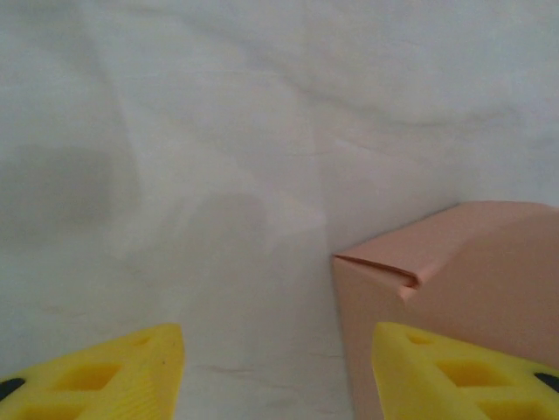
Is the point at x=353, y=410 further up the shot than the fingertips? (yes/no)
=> No.
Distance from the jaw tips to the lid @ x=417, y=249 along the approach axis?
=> 4.4 centimetres.
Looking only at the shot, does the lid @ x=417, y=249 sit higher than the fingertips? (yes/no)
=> Yes.
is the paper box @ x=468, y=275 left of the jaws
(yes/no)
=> No.
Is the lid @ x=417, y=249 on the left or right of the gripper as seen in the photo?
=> Right.
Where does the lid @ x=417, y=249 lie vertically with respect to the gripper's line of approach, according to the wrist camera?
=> Up: 0.1 centimetres.
